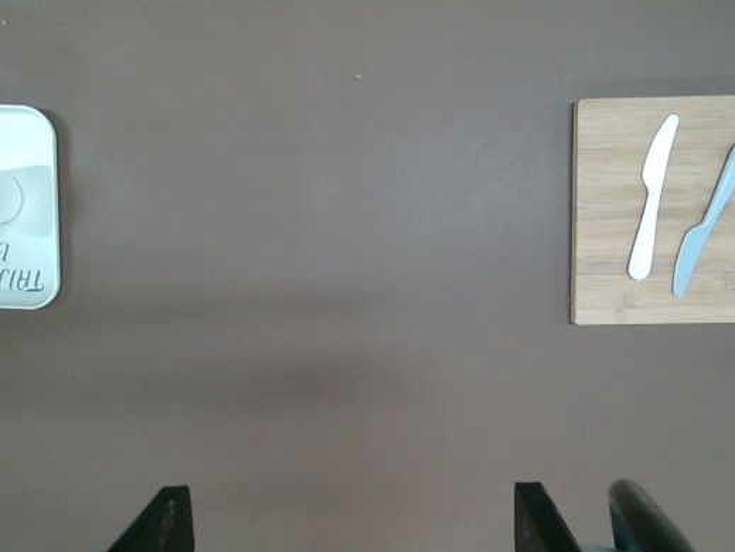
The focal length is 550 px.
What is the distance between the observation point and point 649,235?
56.8cm

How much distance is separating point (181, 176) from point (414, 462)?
0.410 meters

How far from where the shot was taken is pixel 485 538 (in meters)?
0.620

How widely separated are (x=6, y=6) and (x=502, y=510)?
2.543 feet

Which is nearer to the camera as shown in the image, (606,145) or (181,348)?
(606,145)

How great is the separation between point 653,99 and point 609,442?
37.5cm

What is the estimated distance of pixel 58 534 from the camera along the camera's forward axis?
2.129 feet

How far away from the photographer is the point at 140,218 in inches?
24.14

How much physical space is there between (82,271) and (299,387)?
27.5 centimetres

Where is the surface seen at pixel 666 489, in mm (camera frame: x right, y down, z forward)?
(342, 244, 603)

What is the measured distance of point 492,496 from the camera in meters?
0.616

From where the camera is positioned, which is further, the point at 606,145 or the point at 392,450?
the point at 392,450

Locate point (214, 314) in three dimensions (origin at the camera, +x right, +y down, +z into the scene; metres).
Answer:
(-0.170, 0.044, 0.617)

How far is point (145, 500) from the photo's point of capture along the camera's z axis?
639mm

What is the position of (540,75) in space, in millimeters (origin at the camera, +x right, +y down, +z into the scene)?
(183, -212, 577)

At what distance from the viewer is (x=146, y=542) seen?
0.121 meters

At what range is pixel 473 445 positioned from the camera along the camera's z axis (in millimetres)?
612

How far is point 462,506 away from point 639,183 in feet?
1.335

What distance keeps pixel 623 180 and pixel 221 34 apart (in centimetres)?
45.2

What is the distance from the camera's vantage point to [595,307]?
0.580 m
